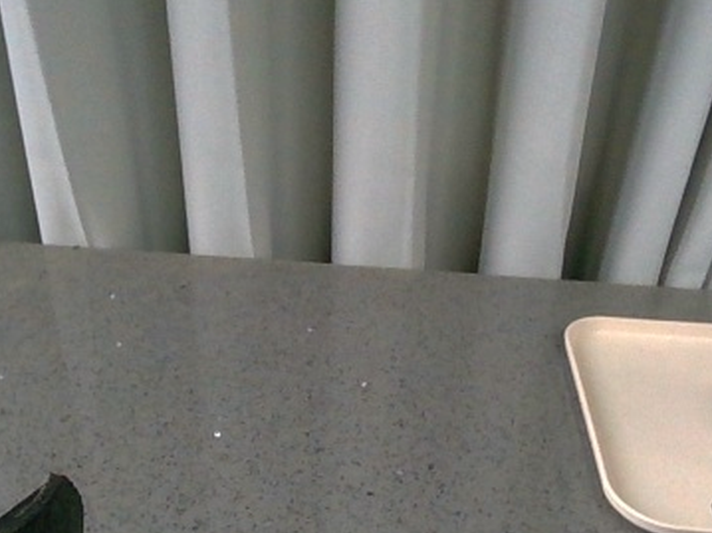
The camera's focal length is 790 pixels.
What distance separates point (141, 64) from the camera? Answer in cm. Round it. approx. 69 centimeters
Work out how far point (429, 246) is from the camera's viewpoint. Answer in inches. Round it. approx. 29 inches
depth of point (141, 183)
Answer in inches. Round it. approx. 29 inches
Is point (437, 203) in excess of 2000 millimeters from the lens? no
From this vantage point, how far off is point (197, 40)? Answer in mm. approx. 632 millimeters
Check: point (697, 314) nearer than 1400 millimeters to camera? yes
